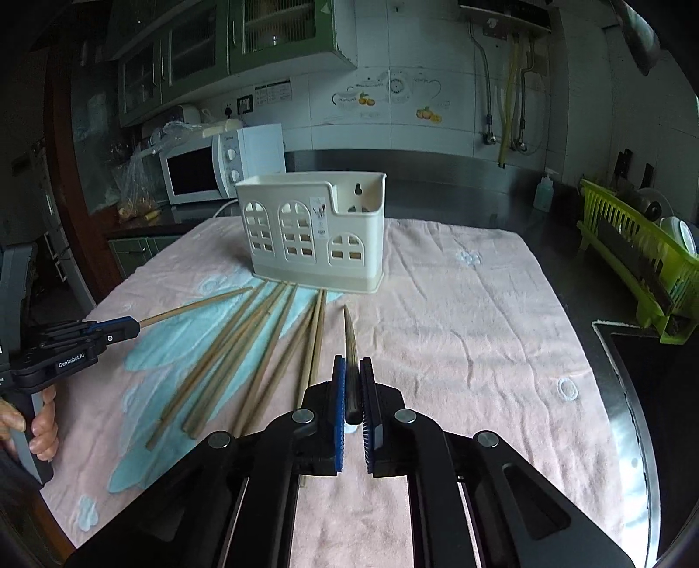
the surface at (309, 167) depth (from camera): 1039 mm
the surface at (207, 143) depth (from camera): 713 mm
the surface at (181, 344) depth (from camera): 279 mm
the surface at (461, 307) depth (from camera): 314 mm
the surface at (378, 164) depth (from camera): 973 mm
the surface at (529, 411) depth (from camera): 190 mm
the surface at (372, 520) observed depth: 138 mm
